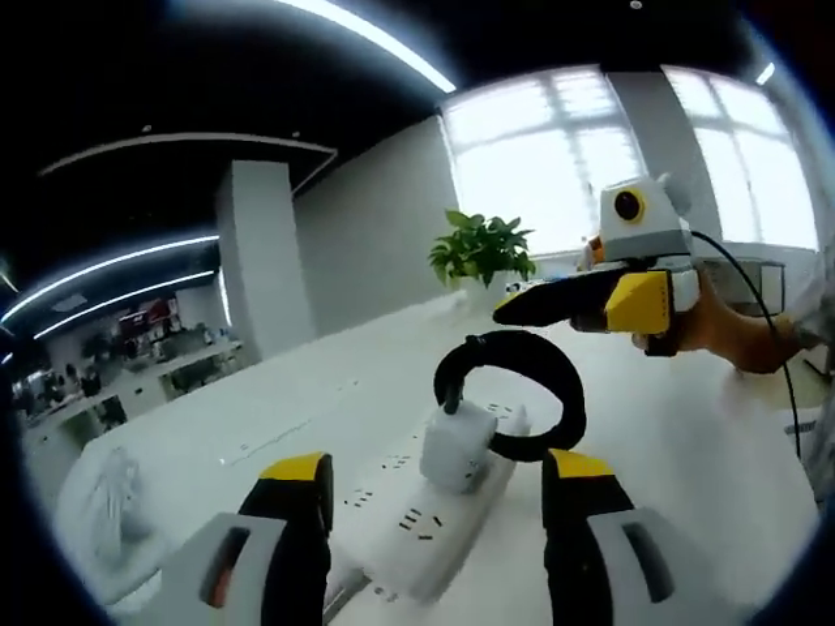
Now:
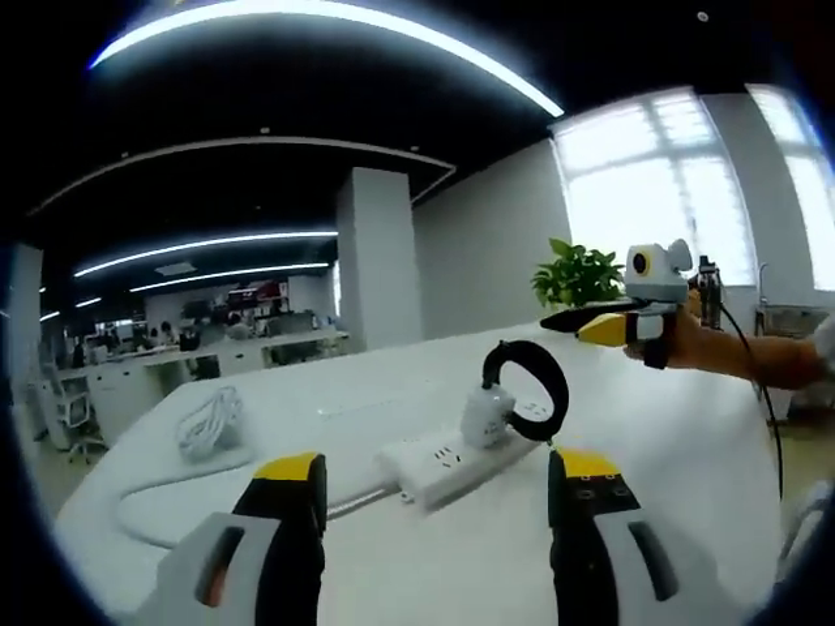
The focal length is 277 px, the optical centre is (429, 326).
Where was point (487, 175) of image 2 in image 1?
[370, 157]
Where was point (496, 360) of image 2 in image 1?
[459, 367]
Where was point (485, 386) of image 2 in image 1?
[450, 409]
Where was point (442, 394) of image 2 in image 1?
[361, 406]
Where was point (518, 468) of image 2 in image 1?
[512, 499]
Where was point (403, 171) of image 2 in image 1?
[283, 160]
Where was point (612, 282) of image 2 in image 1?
[518, 249]
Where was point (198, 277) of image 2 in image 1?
[91, 308]
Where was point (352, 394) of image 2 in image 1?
[254, 426]
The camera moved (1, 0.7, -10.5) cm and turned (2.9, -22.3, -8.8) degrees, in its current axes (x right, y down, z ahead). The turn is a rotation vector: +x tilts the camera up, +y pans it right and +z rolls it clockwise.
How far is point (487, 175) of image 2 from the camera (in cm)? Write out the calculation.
Same point in image 1: (370, 157)
Lens distortion: too large to triangulate
Depth ~ 290.5 cm
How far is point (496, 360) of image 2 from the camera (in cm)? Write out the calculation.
Same point in image 1: (459, 367)
Lens distortion: small
Without the rotation = (459, 367) rotated by (-2.9, 22.3, 8.8) degrees = (570, 401)
Parallax in x = 570 - 496 = 74 px
Pixels from centre = 570 - 429 = 141 px
Depth = (focal length * move right - pixels from centre * move ahead) / parallax = (277 * 1 - 141 * (-10.5)) / 74 = (277 - (-1480.5)) / 74 = 1757.5 / 74 = 23.8 cm
